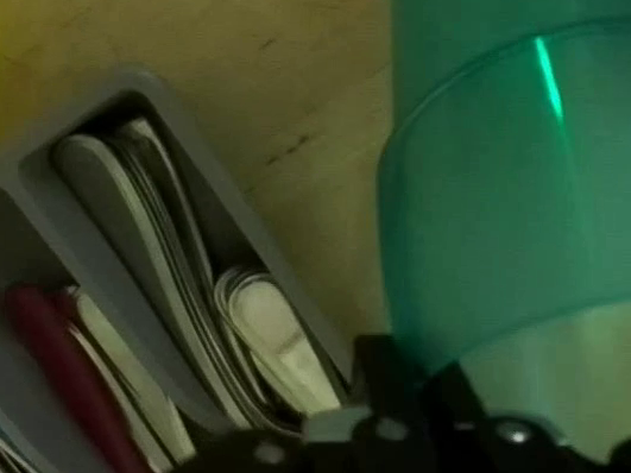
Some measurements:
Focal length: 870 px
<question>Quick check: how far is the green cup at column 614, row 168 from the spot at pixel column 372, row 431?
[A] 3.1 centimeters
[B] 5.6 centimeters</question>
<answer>[B]</answer>
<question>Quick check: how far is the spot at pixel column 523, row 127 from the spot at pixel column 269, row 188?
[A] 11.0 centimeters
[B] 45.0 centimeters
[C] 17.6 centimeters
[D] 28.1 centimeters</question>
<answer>[C]</answer>
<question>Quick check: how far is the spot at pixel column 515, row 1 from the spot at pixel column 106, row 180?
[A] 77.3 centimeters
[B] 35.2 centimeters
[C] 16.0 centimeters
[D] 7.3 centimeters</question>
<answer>[C]</answer>
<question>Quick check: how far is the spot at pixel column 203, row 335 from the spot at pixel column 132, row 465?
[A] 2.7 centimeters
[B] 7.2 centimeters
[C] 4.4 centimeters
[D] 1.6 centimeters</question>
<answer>[B]</answer>
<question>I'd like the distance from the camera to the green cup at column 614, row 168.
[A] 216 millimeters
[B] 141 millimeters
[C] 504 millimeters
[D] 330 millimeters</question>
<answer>[B]</answer>
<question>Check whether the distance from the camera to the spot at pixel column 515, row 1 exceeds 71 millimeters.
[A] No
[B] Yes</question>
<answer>[B]</answer>
